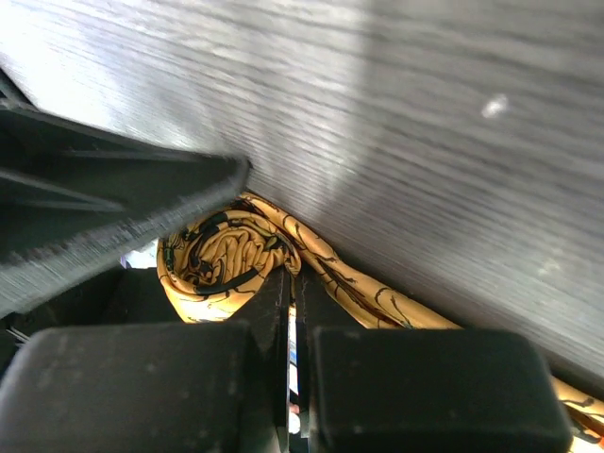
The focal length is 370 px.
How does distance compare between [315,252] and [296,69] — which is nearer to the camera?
[296,69]

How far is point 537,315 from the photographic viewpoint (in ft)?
0.28

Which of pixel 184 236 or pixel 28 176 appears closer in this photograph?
pixel 28 176

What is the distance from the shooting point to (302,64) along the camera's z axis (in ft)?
0.23

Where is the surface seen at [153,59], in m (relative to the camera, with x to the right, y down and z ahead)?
(-0.043, -0.047, 0.105)

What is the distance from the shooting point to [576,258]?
6.6cm

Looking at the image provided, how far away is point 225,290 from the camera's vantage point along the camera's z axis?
0.416 ft

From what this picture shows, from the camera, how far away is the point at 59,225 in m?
0.10

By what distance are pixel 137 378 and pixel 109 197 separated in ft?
0.29

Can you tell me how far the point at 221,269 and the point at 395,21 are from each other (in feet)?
0.33

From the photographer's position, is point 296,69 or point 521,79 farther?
point 296,69

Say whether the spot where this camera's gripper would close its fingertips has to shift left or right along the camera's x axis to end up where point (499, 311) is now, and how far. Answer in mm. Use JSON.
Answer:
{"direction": "right", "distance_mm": 54}

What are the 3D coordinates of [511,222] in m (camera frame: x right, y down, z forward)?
(0.039, -0.001, 0.069)

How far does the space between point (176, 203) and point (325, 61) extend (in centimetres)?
5.9

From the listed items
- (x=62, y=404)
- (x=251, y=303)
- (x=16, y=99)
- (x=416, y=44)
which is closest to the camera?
(x=62, y=404)

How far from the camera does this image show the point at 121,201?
0.10m

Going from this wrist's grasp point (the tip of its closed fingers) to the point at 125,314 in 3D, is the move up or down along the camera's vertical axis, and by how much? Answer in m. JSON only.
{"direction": "down", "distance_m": 0.023}

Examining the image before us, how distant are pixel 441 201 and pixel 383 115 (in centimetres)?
2.2

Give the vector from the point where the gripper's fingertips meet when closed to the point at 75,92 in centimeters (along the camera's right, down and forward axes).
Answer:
(-10.3, -8.0, 2.1)

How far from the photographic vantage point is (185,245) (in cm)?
14.0

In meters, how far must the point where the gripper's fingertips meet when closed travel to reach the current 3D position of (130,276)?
0.09

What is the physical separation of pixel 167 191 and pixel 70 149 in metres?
0.04

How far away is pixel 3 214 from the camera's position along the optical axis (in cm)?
10.3

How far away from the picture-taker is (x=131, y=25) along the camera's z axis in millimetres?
98

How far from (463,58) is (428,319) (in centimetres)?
7.9

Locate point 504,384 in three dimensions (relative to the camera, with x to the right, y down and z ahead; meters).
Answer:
(0.017, 0.013, 0.031)

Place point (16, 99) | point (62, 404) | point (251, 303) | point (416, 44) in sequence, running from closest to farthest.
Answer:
point (62, 404)
point (416, 44)
point (251, 303)
point (16, 99)
